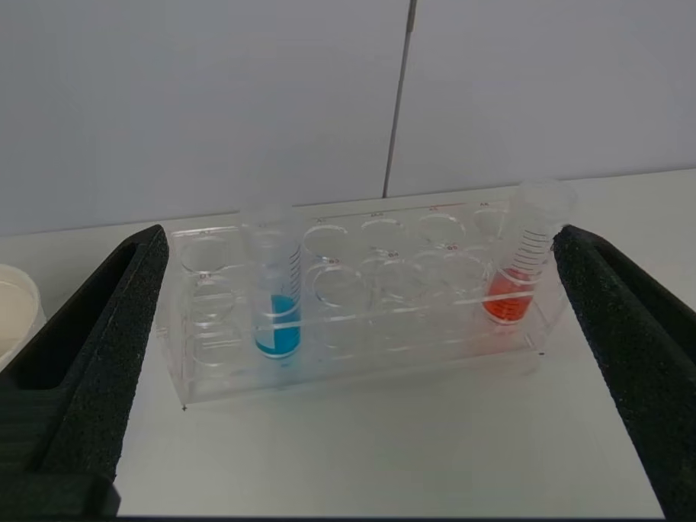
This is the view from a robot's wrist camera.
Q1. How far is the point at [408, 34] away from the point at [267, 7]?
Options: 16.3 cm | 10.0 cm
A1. 10.0 cm

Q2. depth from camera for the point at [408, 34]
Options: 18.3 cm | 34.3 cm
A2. 34.3 cm

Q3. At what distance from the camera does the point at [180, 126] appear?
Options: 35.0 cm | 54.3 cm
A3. 35.0 cm

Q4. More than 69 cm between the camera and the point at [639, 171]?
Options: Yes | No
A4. No

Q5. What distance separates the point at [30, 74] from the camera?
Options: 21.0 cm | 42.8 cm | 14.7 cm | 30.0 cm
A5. 30.0 cm

